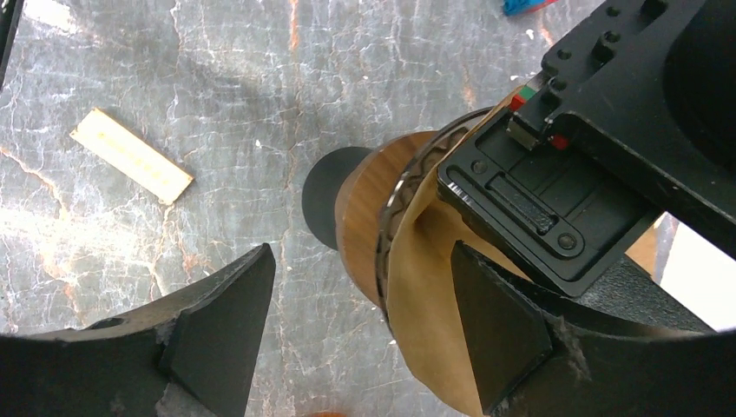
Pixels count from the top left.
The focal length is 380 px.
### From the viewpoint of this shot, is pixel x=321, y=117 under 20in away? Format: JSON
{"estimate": true}

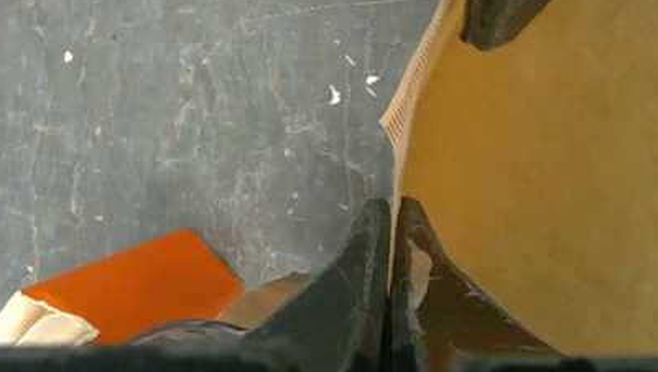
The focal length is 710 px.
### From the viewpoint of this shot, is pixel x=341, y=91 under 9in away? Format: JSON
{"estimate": false}

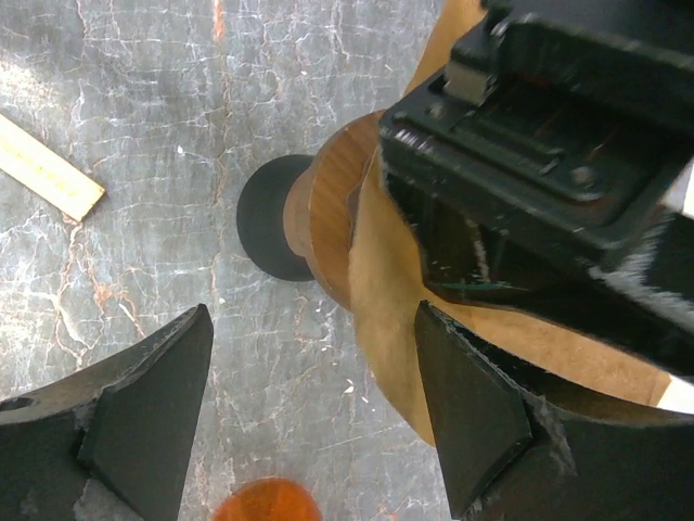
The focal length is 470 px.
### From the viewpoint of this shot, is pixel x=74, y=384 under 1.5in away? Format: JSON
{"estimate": false}

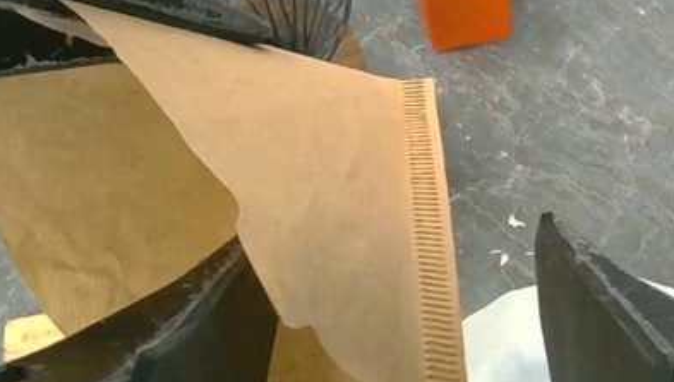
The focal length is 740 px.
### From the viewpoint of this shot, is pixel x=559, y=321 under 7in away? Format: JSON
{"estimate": true}

